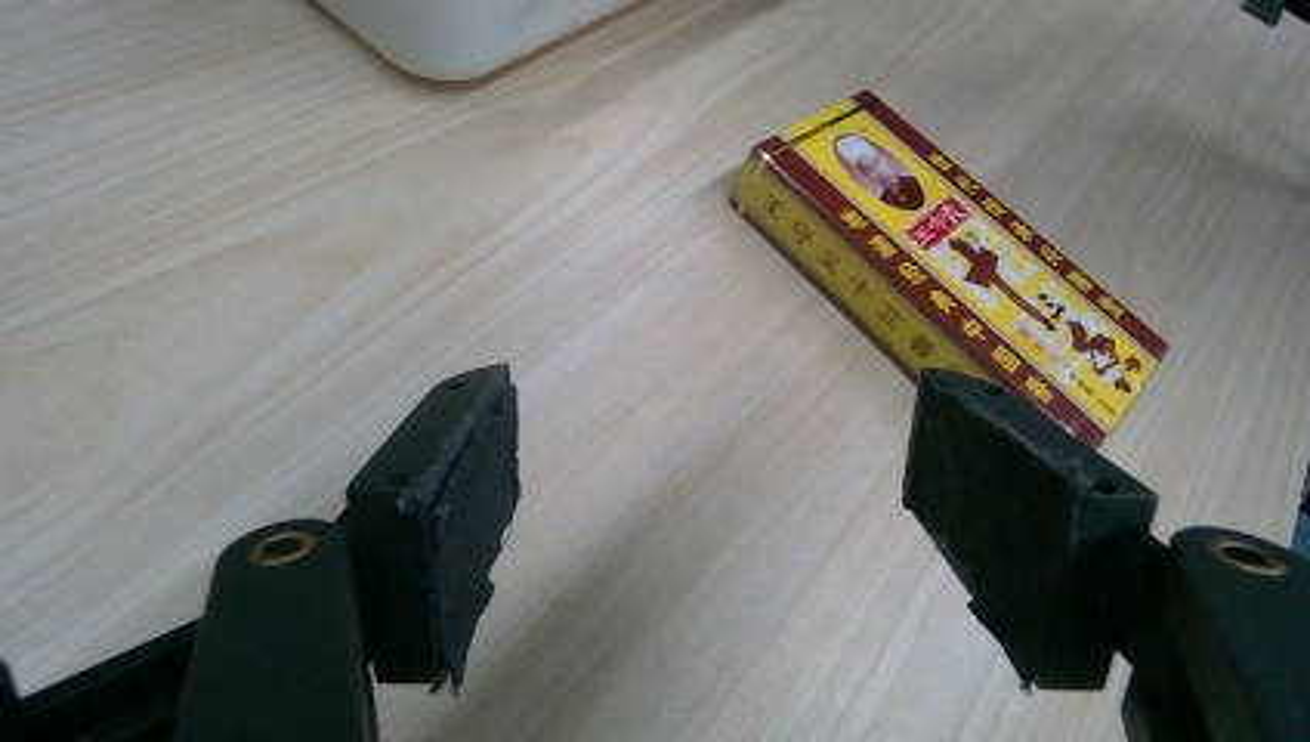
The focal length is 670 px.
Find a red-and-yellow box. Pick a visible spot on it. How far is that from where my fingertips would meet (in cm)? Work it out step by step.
Where the fingertips would meet: pixel (712, 415), depth ≈ 11.4 cm
Red-and-yellow box: pixel (962, 292), depth ≈ 18.1 cm
Ahead = object depth - fingertip depth = 18.1 - 11.4 = 6.7 cm
Right of the fingertips ≈ 7.3 cm
Down from the fingertips ≈ -2.9 cm
Total distance = √(ahead² + right² + down²) = √(6.7² + 7.3² + (-2.9)²) = 10.3 cm
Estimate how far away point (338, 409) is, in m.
0.149
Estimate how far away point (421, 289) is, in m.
0.170
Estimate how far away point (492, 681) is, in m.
0.130
